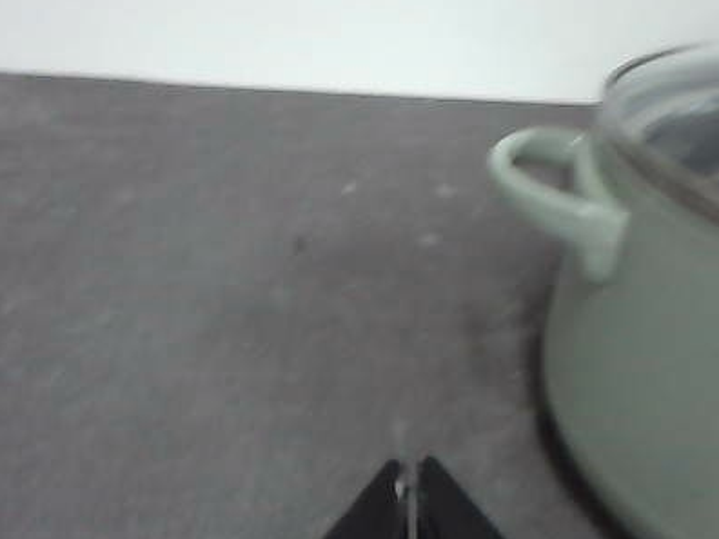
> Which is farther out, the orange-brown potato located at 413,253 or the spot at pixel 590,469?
Not in this picture.
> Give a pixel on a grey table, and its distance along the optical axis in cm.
91,360, 38.5 cm
